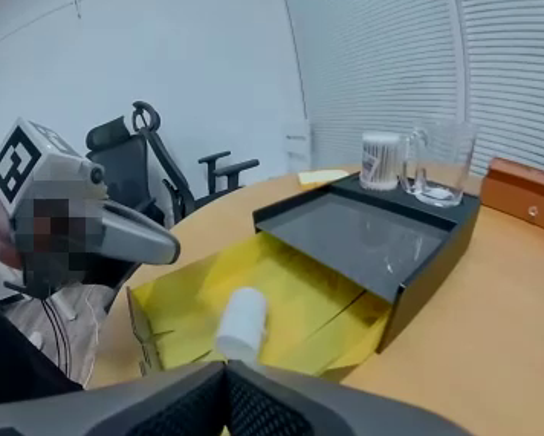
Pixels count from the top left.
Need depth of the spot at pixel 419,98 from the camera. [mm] 827 mm.
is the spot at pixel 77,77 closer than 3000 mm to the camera Yes.
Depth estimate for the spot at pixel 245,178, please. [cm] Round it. 180 cm.
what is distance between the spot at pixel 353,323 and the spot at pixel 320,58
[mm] 1541 mm.
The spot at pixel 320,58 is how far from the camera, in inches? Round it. 51 in.
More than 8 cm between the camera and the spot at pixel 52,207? Yes.
